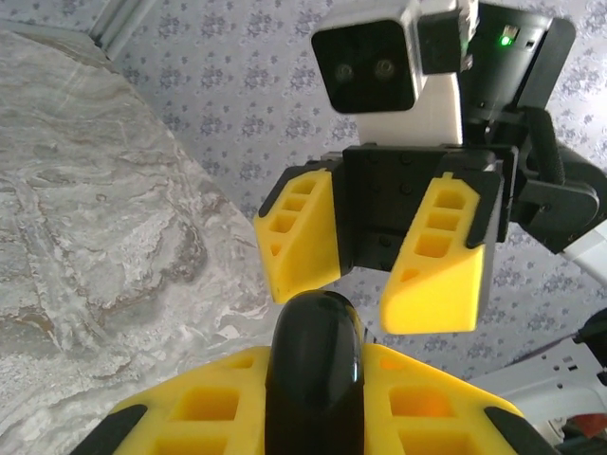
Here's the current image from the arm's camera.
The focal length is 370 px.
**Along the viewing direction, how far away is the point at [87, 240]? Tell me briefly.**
The camera is 0.410 meters from the point at [87, 240].

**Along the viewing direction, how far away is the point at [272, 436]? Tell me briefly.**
The camera is 0.068 meters from the point at [272, 436].

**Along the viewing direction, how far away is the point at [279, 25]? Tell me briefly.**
The camera is 0.633 meters from the point at [279, 25].

